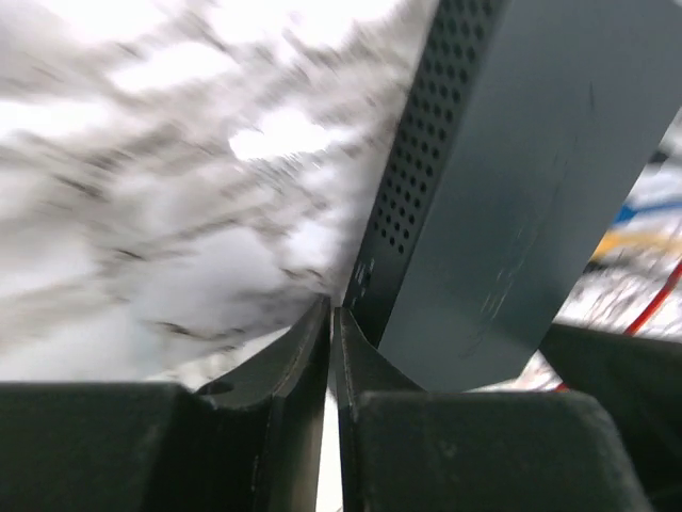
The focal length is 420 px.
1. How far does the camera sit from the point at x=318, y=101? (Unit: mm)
110 mm
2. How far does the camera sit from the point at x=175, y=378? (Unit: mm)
139 mm
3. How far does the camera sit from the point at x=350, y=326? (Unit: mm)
113 mm
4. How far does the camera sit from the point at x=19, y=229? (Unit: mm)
94 mm
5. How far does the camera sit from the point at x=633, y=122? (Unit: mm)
136 mm
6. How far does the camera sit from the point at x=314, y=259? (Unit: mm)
139 mm
